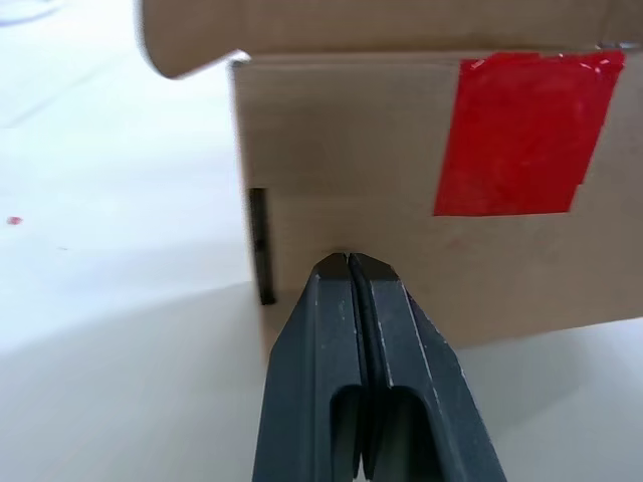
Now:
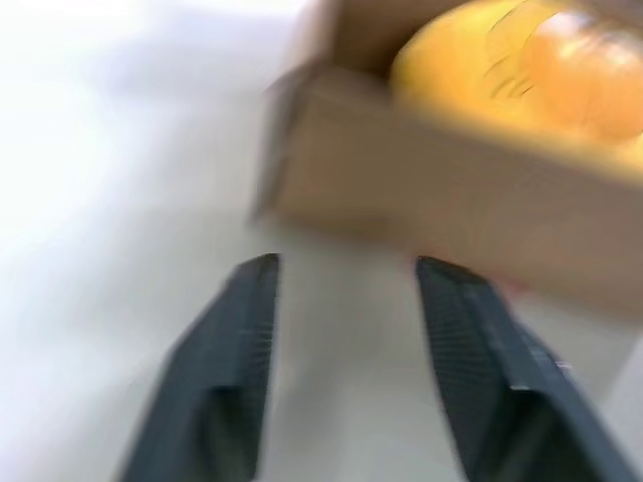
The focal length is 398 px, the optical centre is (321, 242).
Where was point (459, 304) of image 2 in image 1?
on the gripper
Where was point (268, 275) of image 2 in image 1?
on the gripper
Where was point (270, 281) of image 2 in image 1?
on the gripper
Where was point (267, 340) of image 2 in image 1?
on the gripper
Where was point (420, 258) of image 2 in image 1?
on the gripper
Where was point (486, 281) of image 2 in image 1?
on the gripper
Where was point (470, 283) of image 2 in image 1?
on the gripper
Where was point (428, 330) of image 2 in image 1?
on the gripper
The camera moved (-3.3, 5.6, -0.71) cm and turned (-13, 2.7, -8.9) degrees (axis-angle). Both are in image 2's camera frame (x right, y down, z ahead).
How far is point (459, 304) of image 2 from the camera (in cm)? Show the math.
Match in image 1: it moves with the camera, so can't triangulate
Depth ≈ 7.3 cm
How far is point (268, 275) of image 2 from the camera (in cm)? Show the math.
Match in image 1: it moves with the camera, so can't triangulate
Depth ≈ 8.4 cm
